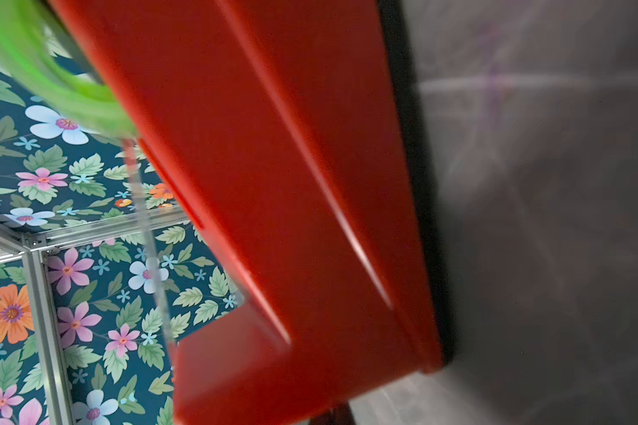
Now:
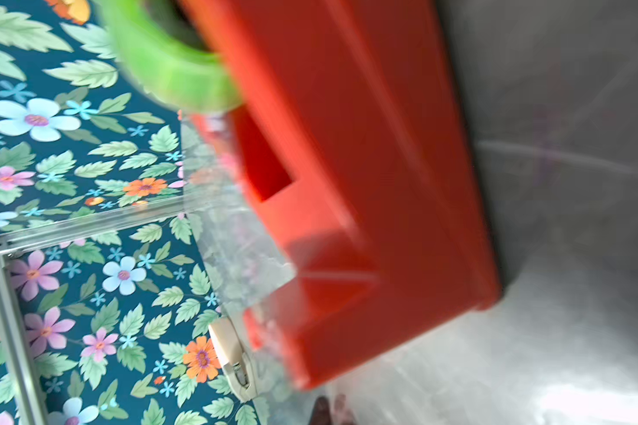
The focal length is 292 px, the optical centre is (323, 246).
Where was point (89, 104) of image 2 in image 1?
hidden
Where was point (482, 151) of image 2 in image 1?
[426, 96]
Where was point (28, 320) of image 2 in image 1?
[60, 313]
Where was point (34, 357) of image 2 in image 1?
[63, 348]
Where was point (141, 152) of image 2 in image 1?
hidden
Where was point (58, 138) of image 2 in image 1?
[87, 141]
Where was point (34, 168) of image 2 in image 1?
[67, 170]
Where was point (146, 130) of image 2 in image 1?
hidden
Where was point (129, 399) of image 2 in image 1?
[146, 395]
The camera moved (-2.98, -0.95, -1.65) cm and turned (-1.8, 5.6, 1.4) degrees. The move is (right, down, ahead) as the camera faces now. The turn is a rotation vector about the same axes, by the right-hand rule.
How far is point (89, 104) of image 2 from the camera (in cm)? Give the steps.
Match in image 1: hidden, so can't triangulate
Depth by eye ≈ 42.4 cm
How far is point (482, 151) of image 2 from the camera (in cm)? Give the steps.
Match in image 1: (426, 96)
Lens distortion: small, but non-square pixels can throw off triangulation
Depth by eye ≈ 8.5 cm
